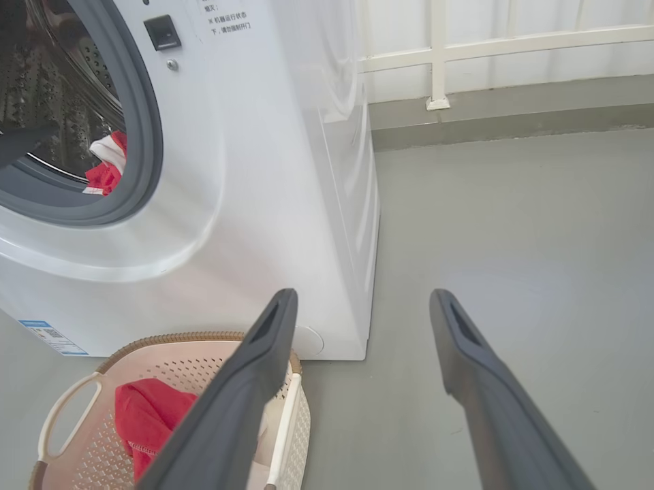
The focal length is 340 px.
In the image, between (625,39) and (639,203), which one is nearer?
(639,203)

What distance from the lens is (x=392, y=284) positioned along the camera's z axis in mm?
581

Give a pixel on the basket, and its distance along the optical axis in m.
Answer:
(189, 339), 0.426 m

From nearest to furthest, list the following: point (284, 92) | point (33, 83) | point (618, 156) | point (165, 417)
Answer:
point (284, 92), point (165, 417), point (33, 83), point (618, 156)

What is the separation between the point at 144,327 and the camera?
0.486 metres

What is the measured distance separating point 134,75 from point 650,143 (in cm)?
104.7

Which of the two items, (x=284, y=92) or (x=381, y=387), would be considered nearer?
(x=284, y=92)

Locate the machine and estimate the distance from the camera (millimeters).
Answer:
(270, 169), 275 millimeters

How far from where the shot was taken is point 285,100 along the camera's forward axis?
0.771ft

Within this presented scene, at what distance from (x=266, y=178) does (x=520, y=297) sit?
445 mm

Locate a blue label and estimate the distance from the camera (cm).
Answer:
[50, 337], 56.4 cm

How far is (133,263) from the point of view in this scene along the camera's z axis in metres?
0.413

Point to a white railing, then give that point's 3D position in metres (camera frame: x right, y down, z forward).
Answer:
[439, 54], at (0.281, -0.478, 0.810)

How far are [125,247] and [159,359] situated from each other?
0.153 metres

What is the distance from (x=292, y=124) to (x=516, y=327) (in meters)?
0.432

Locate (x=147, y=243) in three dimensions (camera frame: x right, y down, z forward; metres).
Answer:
(-0.201, -0.002, 0.390)

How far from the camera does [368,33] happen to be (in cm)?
83.3

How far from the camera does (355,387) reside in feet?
1.498

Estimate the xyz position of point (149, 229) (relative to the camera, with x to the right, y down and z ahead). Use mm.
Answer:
(-191, -17, 374)

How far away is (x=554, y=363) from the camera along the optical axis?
0.418 m

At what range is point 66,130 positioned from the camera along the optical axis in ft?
1.772
